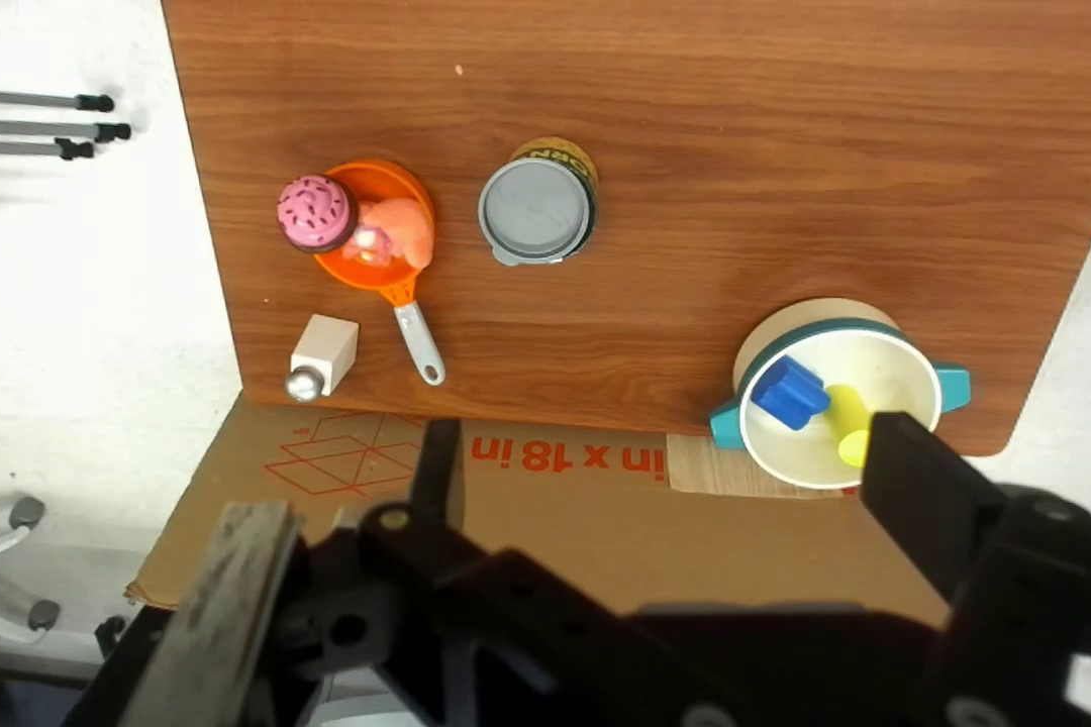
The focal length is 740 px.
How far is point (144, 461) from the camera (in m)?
1.664
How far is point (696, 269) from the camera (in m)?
0.510
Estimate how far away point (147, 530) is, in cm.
177.5
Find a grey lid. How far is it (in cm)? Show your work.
Location: (536, 203)
Endpoints: (479, 214), (589, 206)
Size in the image = sqrt((589 - 479)**2 + (214 - 206)**2) = 110 px
True size ~ 6.6 cm
Depth = focal length * true size / size in the image = 740 * 6.6 / 110 = 44.4 cm
